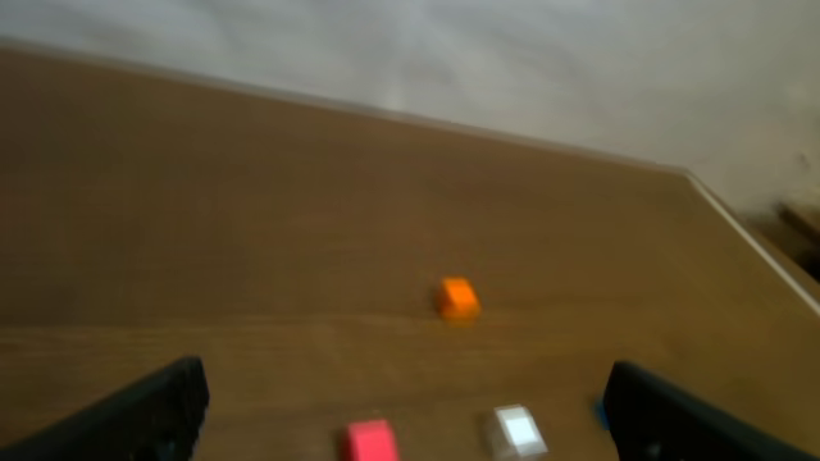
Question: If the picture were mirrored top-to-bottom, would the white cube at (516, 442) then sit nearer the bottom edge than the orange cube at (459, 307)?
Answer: no

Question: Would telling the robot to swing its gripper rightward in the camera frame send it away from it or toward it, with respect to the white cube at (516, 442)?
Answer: toward it

